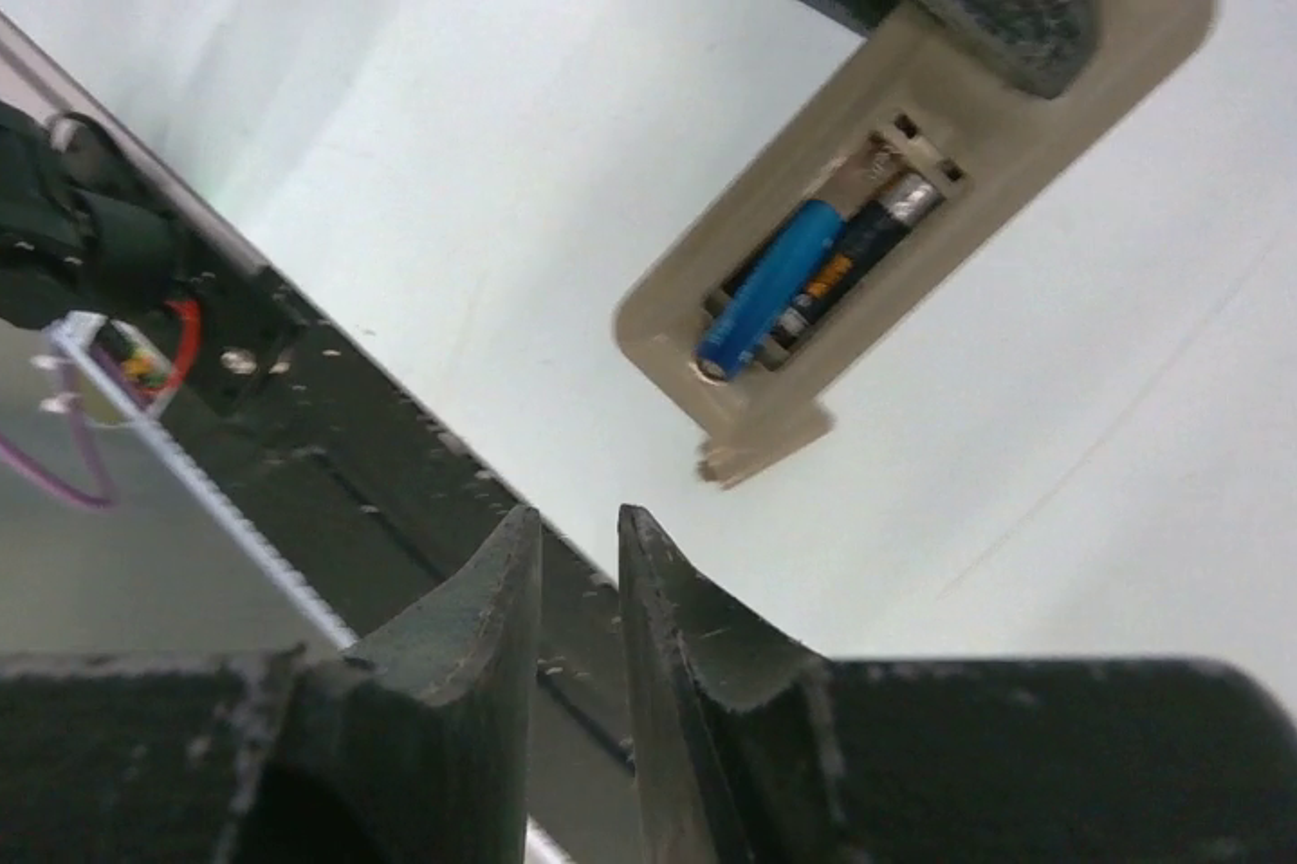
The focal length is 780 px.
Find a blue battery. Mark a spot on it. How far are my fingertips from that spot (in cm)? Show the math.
Where the fingertips would meet: pixel (579, 523), depth ≈ 14.9 cm
Blue battery: pixel (767, 287), depth ≈ 16.2 cm
Ahead = object depth − fingertip depth = 16.2 − 14.9 = 1.3 cm
Right of the fingertips ≈ 3.9 cm
Down from the fingertips ≈ -4.8 cm
Total distance = √(ahead² + right² + down²) = √(1.3² + 3.9² + (-4.8)²) = 6.3 cm
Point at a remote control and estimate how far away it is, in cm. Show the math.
Location: (965, 125)
Edges: (814, 96), (973, 250)
Apparent size = √((973 − 814)² + (250 − 96)²) = 221 px
Real size ≈ 4.7 cm
Depth = focal length × real size / apparent size = 780 × 4.7 / 221 = 16.6 cm
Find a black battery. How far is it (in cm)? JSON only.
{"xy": [852, 257], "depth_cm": 16.5}
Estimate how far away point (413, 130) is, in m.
0.40
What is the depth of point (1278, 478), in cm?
29.1
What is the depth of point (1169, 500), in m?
0.30
